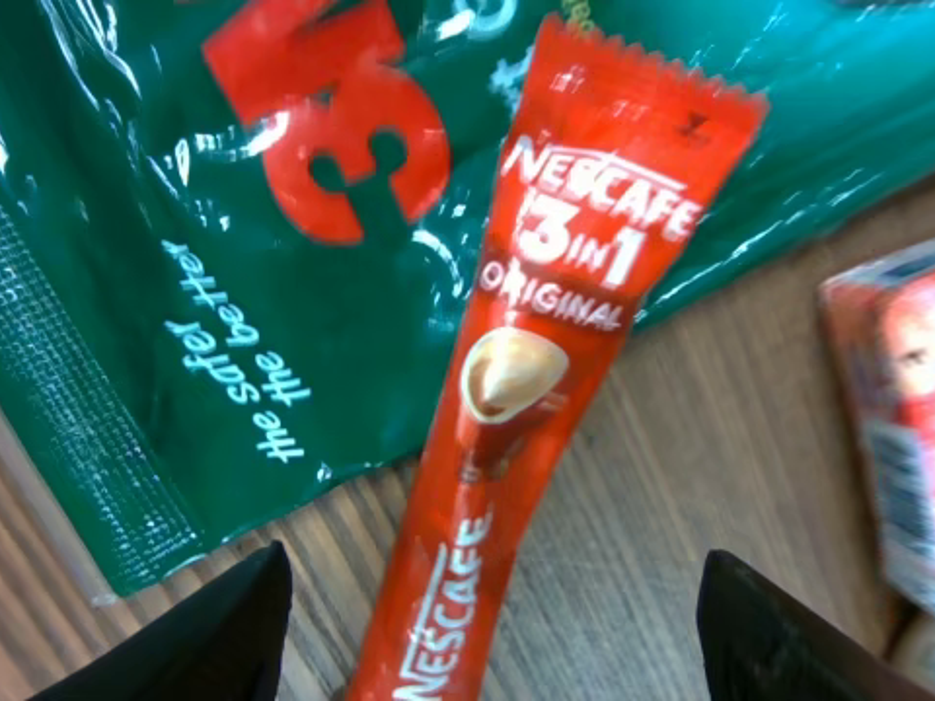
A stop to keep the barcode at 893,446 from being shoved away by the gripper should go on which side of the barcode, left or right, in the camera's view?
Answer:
right
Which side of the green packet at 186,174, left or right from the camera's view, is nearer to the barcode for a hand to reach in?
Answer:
right
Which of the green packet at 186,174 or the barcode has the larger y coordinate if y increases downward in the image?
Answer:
the barcode
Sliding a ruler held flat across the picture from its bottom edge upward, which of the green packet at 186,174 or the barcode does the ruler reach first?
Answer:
the barcode
